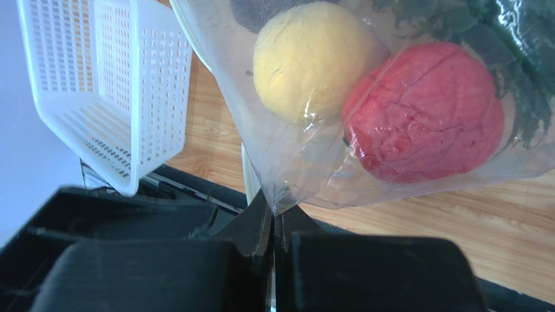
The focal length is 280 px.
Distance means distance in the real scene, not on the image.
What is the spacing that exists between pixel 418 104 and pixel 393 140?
0.070ft

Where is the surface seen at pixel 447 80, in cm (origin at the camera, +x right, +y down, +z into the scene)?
(8.6, -3.7, 13.7)

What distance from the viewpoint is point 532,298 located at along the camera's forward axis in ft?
0.71

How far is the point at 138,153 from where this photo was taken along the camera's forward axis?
1.073ft

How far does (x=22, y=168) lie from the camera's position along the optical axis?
640mm

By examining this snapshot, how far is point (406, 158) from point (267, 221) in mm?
89

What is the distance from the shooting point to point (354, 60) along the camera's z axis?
15.4 centimetres

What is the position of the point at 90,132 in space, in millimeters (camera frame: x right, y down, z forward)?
(-313, -39, 473)

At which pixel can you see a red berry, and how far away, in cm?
[423,110], 13.8 cm

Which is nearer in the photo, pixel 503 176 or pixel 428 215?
pixel 503 176

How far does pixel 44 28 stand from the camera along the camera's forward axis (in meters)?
0.47

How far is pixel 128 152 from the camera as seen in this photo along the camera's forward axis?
1.435ft

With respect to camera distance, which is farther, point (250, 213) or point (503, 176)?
point (503, 176)

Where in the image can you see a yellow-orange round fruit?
(312, 62)

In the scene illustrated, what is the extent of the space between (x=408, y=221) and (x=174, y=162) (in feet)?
1.19

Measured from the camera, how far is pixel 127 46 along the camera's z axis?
0.47 metres

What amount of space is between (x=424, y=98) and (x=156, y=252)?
0.472ft

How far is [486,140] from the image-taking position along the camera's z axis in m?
0.14

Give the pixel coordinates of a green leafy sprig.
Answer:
(514, 58)

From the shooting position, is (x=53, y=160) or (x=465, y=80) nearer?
(x=465, y=80)
